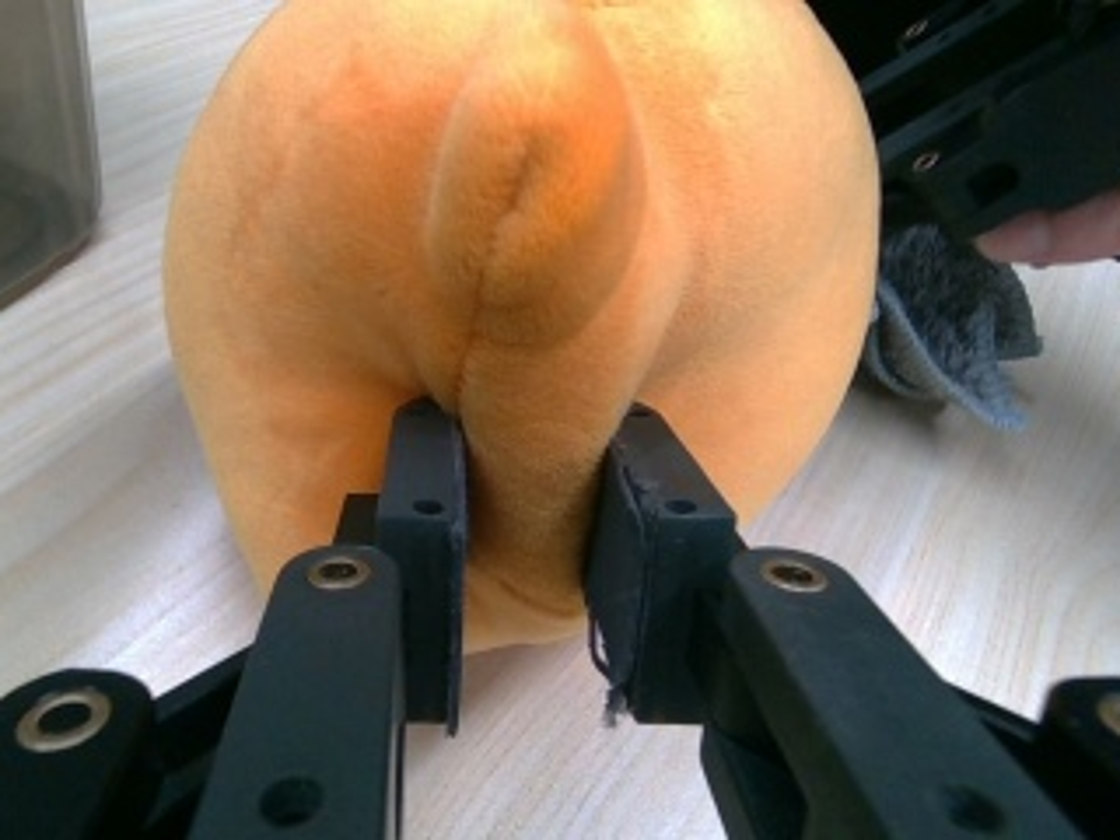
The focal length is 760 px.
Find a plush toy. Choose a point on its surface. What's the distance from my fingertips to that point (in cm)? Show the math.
Where the fingertips would meet: at (524, 463), depth ≈ 11.2 cm
Plush toy: at (523, 201), depth ≈ 7.2 cm
Forward = object depth − fingertip depth = 7.2 − 11.2 = -4.0 cm
Right of the fingertips ≈ -0.4 cm
Down from the fingertips ≈ -2.7 cm
Total distance = √(forward² + right² + down²) = √((-4.0)² + (-0.4)² + (-2.7)²) = 4.8 cm
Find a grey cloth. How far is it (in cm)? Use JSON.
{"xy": [953, 327], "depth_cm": 20.0}
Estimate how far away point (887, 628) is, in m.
0.062
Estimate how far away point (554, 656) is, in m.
0.157
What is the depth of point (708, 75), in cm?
8.2
